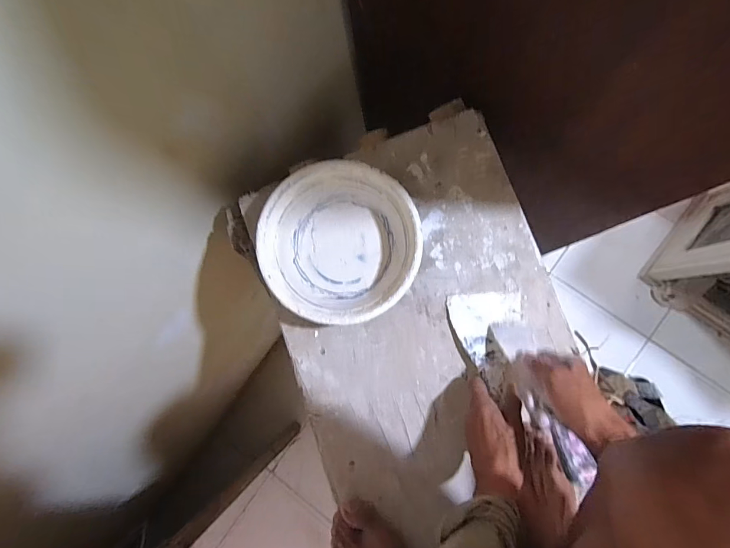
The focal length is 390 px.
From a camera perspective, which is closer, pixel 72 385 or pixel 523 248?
pixel 523 248

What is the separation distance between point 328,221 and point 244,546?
142.5 cm

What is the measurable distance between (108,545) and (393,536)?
1110 mm

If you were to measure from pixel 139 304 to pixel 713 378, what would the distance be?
67.17 inches

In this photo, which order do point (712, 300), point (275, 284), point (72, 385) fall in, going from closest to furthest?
point (275, 284)
point (72, 385)
point (712, 300)

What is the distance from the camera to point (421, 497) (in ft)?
1.65

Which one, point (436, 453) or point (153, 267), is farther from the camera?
point (153, 267)

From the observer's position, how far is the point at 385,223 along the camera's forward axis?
537 millimetres

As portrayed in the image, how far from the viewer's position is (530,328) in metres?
0.49

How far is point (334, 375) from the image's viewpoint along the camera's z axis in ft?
1.73

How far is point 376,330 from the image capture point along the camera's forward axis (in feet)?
1.74

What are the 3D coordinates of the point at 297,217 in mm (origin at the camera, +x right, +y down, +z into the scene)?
(-94, -78, 540)

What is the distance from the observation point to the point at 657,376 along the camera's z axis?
133.5 centimetres

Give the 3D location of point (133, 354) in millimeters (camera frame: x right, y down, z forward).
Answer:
(-404, 139, 679)

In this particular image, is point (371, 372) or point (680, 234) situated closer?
point (371, 372)

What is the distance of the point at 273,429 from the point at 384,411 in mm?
1181

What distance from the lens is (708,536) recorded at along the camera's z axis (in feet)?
0.46

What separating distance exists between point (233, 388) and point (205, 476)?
34.1 cm

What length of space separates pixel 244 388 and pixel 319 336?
111.9 centimetres

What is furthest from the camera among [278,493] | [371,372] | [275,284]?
[278,493]

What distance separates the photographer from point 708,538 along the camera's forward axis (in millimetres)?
139

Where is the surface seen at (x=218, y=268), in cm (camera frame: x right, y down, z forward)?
(-48.2, -1.7, 128.3)

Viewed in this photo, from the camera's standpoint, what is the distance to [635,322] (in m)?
1.43
